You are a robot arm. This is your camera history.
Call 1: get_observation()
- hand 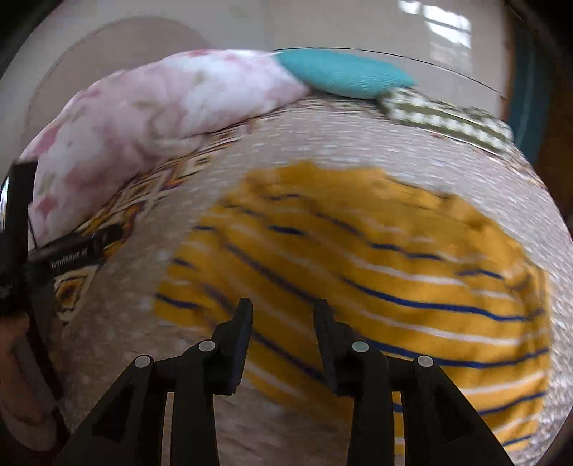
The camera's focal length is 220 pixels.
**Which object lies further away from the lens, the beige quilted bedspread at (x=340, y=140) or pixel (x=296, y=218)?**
beige quilted bedspread at (x=340, y=140)

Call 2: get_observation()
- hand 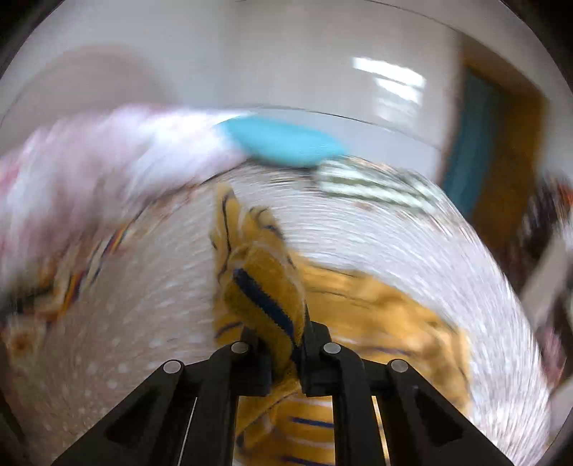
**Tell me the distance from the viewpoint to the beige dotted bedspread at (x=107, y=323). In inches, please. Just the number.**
8.0

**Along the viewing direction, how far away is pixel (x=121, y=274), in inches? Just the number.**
10.7

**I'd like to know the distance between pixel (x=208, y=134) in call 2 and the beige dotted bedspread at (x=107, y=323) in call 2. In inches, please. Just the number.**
20.9

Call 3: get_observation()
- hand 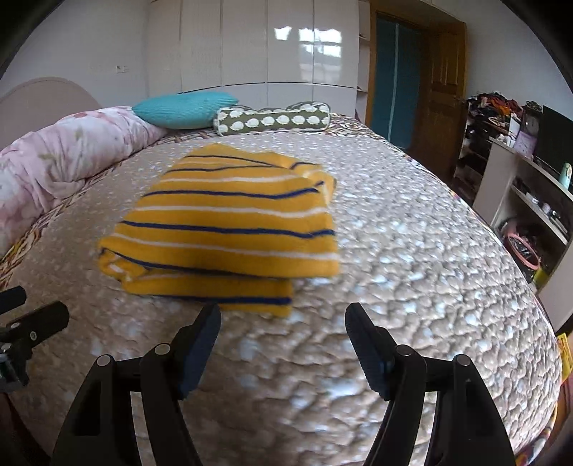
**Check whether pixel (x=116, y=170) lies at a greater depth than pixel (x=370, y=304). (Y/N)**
Y

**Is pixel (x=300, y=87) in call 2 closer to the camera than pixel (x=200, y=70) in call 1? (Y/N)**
N

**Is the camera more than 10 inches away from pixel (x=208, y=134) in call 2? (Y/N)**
Y

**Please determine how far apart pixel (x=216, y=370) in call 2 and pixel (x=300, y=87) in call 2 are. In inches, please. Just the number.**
81.9

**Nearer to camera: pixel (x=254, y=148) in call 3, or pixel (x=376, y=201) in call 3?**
pixel (x=376, y=201) in call 3

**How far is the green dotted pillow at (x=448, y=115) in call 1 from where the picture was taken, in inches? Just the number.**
14.7

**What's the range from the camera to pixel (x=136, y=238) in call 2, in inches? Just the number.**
14.0

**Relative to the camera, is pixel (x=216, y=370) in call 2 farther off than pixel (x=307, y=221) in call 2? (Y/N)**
N

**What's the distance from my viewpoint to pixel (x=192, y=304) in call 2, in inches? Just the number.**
10.2

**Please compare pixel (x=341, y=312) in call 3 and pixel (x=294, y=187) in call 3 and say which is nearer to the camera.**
pixel (x=341, y=312) in call 3

